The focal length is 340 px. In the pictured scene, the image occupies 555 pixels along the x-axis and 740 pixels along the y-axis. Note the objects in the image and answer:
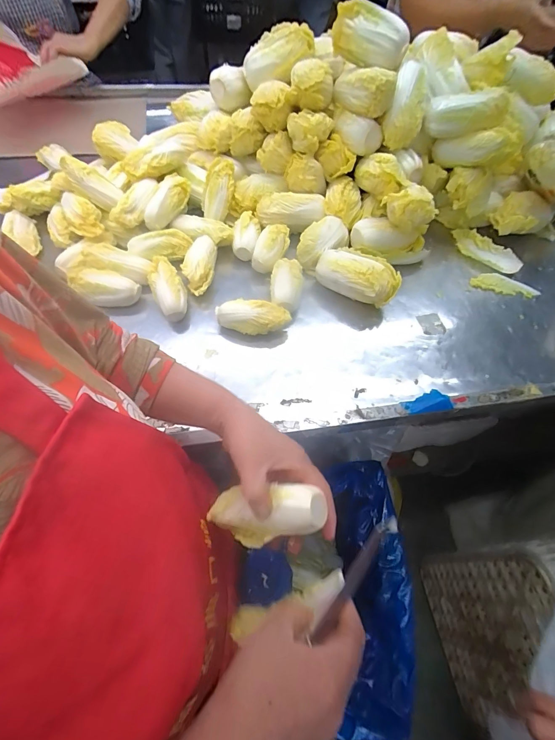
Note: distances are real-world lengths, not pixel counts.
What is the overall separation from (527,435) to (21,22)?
183.8cm

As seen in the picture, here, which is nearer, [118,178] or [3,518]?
[3,518]

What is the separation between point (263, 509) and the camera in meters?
0.30

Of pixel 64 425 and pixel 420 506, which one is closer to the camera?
pixel 64 425

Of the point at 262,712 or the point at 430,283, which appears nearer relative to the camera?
the point at 262,712

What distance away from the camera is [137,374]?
33.0 cm

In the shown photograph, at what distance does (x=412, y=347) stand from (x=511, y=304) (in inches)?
9.27

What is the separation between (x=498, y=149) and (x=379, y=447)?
26.05 inches

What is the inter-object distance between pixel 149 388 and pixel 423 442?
2.805 ft

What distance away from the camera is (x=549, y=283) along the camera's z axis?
66.1 cm

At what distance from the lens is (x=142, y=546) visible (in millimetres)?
198

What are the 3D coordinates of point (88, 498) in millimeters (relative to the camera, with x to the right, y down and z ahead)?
(-99, 67, 176)

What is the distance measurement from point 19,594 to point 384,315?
1.883ft

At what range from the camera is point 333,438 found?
34.14 inches

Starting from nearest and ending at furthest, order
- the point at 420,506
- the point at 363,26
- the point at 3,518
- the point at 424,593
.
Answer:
the point at 3,518 < the point at 363,26 < the point at 424,593 < the point at 420,506

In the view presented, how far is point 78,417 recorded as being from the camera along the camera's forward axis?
183 millimetres

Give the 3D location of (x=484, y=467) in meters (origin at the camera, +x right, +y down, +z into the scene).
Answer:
(0.705, 0.331, 1.145)

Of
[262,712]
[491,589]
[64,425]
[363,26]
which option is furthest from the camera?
[491,589]

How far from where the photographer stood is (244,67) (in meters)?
0.67

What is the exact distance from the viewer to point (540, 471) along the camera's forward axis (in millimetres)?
1055

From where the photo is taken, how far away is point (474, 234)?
707mm

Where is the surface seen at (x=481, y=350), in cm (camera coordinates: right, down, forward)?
(34.6, -3.4, 57.1)

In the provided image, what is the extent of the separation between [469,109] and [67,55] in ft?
3.11
